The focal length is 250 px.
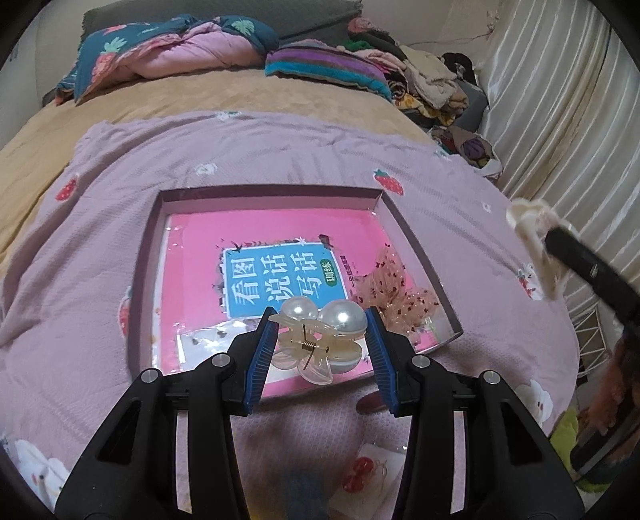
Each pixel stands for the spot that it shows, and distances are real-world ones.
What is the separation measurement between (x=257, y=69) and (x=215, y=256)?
110.8 cm

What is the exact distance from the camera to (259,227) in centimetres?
28.8

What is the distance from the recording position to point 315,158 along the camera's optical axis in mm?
414

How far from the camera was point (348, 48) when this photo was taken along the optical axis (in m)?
1.309

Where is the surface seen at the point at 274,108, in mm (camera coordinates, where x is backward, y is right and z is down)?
(-564, -120, -390)

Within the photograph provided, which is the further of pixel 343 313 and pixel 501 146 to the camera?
pixel 501 146

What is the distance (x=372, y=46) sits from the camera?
118.1 centimetres

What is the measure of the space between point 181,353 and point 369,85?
3.973 ft

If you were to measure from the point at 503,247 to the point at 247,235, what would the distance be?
0.473 metres

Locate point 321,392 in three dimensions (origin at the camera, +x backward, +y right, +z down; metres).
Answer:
(-0.187, 0.002, 0.117)

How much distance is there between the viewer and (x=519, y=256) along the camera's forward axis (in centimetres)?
39.5

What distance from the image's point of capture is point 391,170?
18.12 inches

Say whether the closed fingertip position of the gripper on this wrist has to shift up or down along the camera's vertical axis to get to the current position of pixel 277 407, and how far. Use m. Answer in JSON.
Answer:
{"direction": "down", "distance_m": 0.089}

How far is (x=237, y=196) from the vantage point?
0.283 metres

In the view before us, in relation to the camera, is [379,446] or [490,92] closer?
[379,446]

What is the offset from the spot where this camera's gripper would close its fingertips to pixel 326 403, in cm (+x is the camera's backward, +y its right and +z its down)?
(-5.2, 0.6, 9.1)

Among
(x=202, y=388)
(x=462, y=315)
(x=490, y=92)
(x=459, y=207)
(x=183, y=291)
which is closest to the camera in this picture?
(x=202, y=388)

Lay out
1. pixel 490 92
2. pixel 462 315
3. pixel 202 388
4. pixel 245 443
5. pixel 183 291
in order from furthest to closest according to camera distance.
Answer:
pixel 490 92
pixel 462 315
pixel 183 291
pixel 245 443
pixel 202 388

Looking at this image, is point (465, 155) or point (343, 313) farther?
point (465, 155)

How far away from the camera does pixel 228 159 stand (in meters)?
0.352

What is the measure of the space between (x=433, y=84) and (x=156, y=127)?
167.2 centimetres

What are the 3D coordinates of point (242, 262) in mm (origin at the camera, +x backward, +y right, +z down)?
(-252, -81, 7)

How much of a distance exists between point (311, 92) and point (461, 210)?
2.199ft

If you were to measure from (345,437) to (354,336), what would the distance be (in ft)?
0.433

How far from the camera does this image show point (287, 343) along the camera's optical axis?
11.3 centimetres

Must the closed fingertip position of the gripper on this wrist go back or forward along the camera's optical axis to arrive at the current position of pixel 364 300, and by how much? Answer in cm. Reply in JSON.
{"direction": "forward", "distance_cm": 10.2}

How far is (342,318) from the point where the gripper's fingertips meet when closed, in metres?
0.028
